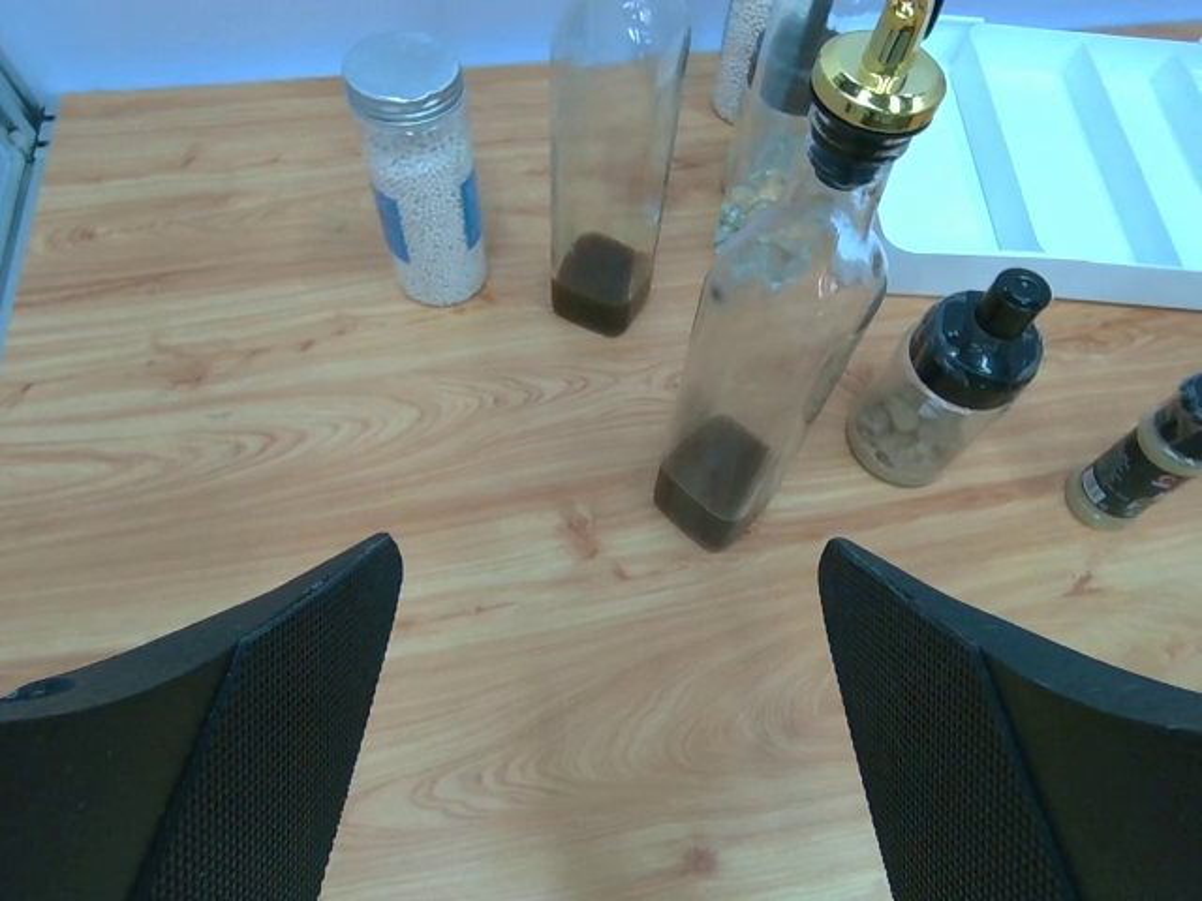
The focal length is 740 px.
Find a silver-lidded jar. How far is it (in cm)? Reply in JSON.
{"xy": [402, 76], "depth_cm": 35.5}
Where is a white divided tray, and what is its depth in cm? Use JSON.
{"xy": [1058, 158], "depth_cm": 57.7}
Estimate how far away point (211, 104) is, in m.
0.555
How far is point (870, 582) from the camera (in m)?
0.120
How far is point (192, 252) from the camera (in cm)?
48.4
